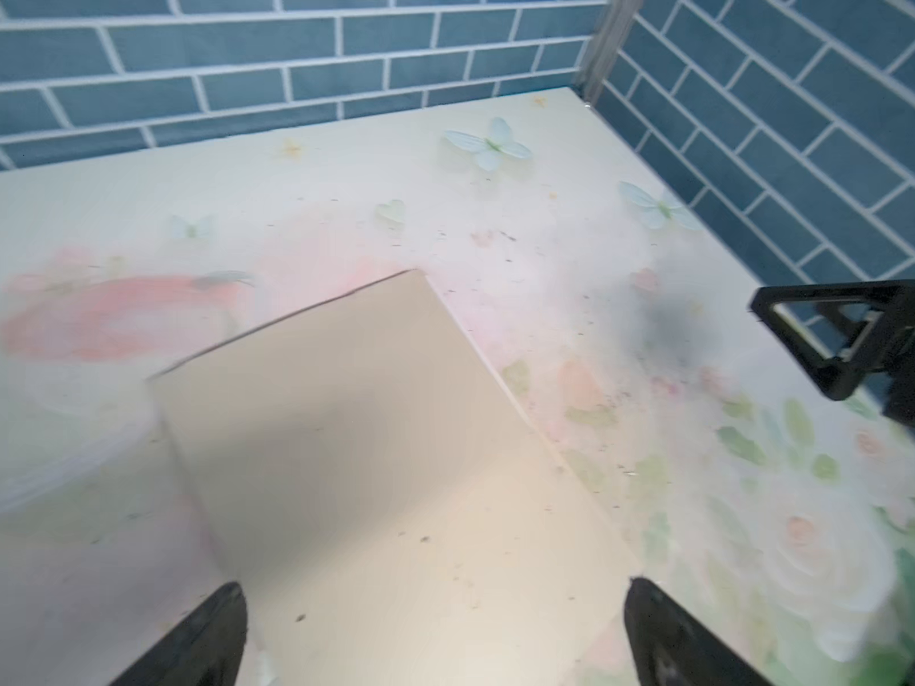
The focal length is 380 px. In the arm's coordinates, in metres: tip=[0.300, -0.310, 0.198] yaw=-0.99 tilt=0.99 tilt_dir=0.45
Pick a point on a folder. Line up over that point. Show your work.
Folder: pixel (373, 451)
Where the gripper would land: (375, 599)
Offset right in the image ~ -0.008 m
Offset up in the image ~ 0.091 m
Image right, in the arm's axes = (cos(yaw), sin(yaw)) = (cos(-0.99), sin(-0.99)) = (0.549, -0.836)
Image up, in the arm's axes = (-sin(yaw), cos(yaw)) = (0.836, 0.549)
Move = offset right * image right + offset up * image up = -0.008 * (0.549, -0.836) + 0.091 * (0.836, 0.549) = (0.072, 0.057) m
Target = tip + move = (0.300, -0.310) + (0.072, 0.057) = (0.372, -0.253) m
Length of the move = sqrt(0.072**2 + 0.057**2) = 0.092 m
Already lined up (within 0.02 m)? 0.092 >= 0.02, so no
